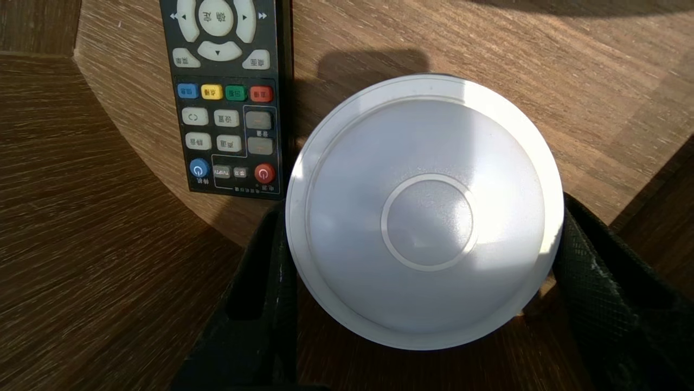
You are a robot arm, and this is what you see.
Operator: Give a pixel on a black remote control, and its distance along the optical axis in centimeters. Not visible? Then just say "None".
Robot: (x=227, y=98), 14.0 centimeters
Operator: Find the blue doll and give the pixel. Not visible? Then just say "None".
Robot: None
